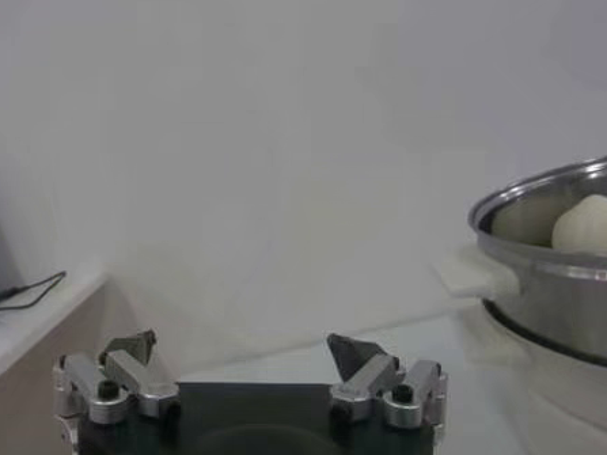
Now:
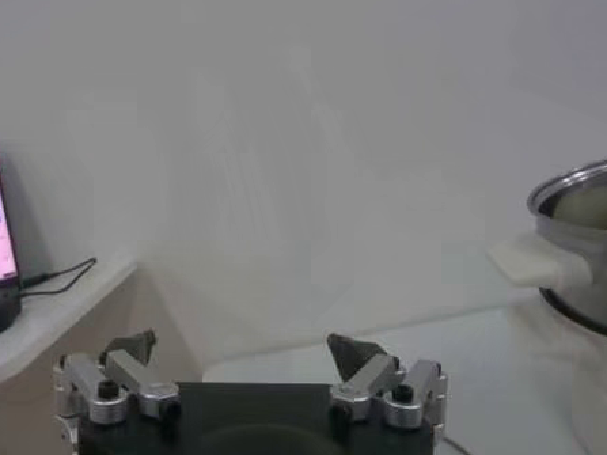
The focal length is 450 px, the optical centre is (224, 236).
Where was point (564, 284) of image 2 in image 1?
[496, 295]
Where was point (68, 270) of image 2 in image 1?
[38, 284]
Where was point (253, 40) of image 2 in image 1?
[217, 57]
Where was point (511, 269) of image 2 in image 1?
[451, 282]
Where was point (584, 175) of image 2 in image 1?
[520, 190]
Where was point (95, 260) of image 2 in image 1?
[65, 273]
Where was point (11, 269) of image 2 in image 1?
out of view
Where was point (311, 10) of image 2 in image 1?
[272, 29]
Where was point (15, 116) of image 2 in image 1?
out of view
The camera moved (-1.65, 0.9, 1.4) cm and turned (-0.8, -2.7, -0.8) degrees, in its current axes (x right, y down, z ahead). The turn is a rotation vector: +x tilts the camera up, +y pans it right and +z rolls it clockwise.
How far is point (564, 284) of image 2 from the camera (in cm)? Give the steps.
In image 1: (496, 295)
Lens distortion: small
With the camera's turn undone = (496, 295) rotated by (0.8, 2.7, 0.8) degrees = (524, 294)
Parallax in x = 524 − 564 = -40 px
Pixels from centre = 524 − 224 = 300 px
Depth = (focal length × move right − pixels from centre × move ahead) ÷ parallax = (450 × (-1.65) − 300 × 1.4) ÷ (-40) = (-742.5 − 420) ÷ (-40) = -1162.5 ÷ (-40) = 29.1 cm
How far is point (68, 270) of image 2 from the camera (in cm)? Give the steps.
In image 1: (38, 284)
Lens distortion: small
With the camera's turn undone = (38, 284) rotated by (0.8, 2.7, 0.8) degrees = (62, 274)
Parallax in x = 62 − 68 = -6 px, too small to triangulate
Depth ≈ 74.1 cm
